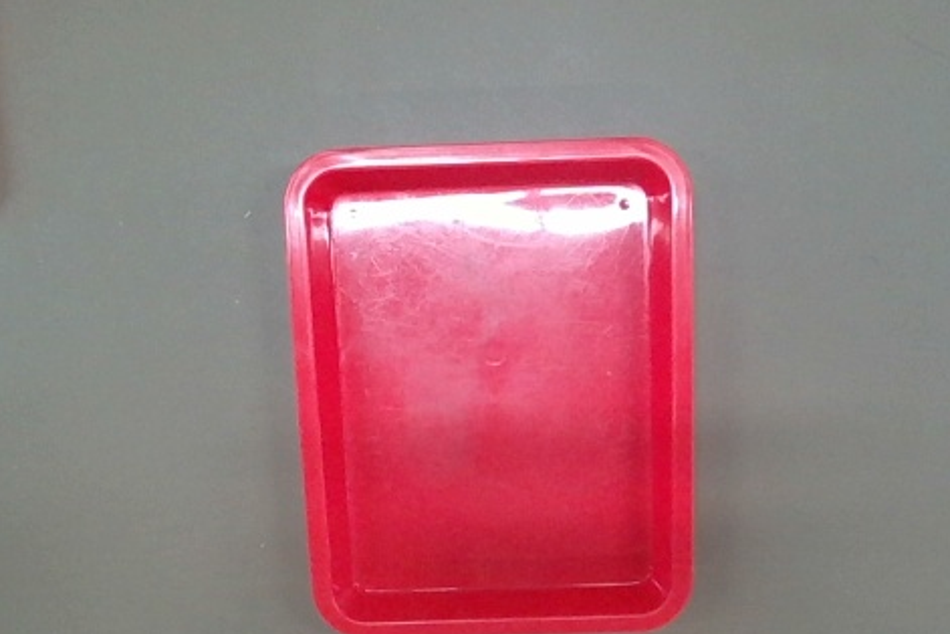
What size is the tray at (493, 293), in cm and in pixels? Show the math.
Actual span ≈ 32.7 cm
Opposite edges: (486, 145), (500, 632)
Apparent span = √((500 − 486)² + (632 − 145)²) = 487 px
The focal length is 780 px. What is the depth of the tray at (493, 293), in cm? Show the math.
Depth = focal length × actual span ÷ apparent span = 780 × 32.7 ÷ 487 = 52.4 cm
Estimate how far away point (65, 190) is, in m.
0.535
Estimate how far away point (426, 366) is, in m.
0.547
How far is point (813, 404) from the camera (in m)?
0.548
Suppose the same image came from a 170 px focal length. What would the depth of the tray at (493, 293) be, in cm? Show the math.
Depth = focal length × actual span ÷ apparent span = 170 × 32.7 ÷ 487 = 11.4 cm
